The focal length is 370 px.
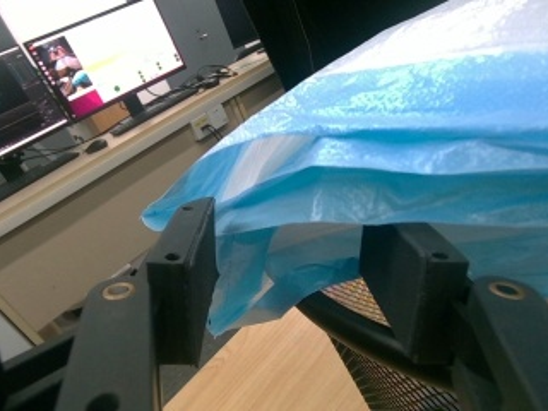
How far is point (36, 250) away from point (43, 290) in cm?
14.7

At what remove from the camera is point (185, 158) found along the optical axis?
151.9cm

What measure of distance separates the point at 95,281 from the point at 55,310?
6.34 inches

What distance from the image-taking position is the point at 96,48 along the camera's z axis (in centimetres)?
153.7

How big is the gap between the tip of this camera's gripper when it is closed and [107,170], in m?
1.341

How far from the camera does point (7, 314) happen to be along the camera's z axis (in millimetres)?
1168

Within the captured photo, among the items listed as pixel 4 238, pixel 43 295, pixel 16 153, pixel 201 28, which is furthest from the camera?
pixel 201 28

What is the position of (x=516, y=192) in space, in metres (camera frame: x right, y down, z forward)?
(0.054, -0.003, 0.086)

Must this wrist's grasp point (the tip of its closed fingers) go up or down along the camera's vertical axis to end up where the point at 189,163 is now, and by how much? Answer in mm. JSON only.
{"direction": "up", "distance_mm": 183}

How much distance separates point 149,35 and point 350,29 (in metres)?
0.909

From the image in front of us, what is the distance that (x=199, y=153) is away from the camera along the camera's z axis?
1556 mm

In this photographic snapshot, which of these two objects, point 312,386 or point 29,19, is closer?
point 312,386

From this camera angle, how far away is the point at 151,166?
1.430 m

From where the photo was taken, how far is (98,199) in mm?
1318

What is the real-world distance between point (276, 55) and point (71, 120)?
0.912 m

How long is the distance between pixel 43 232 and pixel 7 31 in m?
1.063

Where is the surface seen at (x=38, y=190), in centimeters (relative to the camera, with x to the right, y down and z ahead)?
(-80.6, -5.0, 122.0)

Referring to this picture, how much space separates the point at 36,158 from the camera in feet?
5.369

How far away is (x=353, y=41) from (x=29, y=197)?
1250 millimetres

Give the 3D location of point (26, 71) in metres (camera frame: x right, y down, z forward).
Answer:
(-0.990, -0.538, 1.420)

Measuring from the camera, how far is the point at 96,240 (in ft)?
4.387

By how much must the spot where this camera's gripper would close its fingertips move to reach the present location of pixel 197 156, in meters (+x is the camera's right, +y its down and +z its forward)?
(-0.327, -0.213, 1.440)

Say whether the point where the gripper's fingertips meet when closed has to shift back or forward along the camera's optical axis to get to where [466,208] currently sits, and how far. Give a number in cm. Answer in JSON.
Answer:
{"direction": "back", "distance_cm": 2.7}

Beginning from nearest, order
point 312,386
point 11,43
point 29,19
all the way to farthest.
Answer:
point 312,386
point 11,43
point 29,19

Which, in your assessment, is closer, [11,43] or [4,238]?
[4,238]

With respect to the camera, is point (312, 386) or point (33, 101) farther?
point (33, 101)

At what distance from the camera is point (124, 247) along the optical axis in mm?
1410
